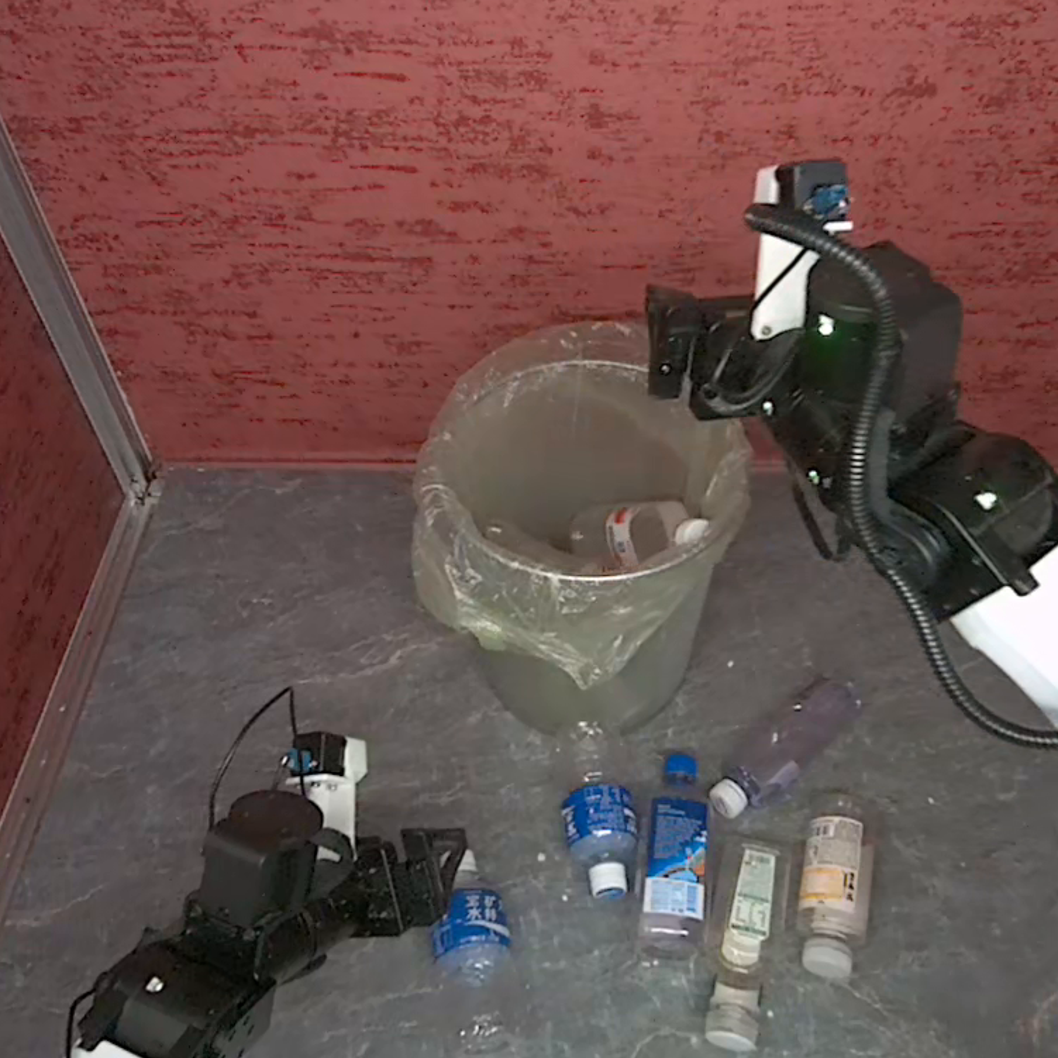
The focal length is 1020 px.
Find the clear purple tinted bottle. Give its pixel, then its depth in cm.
(827, 709), 101.5 cm
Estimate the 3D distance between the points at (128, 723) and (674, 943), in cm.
58.4
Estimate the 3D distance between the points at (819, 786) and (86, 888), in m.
0.680
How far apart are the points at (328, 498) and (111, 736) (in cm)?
36.3
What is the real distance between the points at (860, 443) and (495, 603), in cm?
38.8
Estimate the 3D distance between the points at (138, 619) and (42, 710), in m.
0.137
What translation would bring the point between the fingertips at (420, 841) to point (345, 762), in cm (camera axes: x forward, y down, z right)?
-7.5, -7.7, -4.3
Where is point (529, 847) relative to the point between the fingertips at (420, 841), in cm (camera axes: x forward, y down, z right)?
12.0, 3.7, 8.1
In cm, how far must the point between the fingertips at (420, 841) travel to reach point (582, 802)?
15.5
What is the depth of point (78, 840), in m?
0.937
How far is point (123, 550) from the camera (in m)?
1.221
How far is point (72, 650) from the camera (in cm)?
113.8
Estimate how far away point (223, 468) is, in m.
1.246
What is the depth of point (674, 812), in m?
0.892
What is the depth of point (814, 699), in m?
1.002
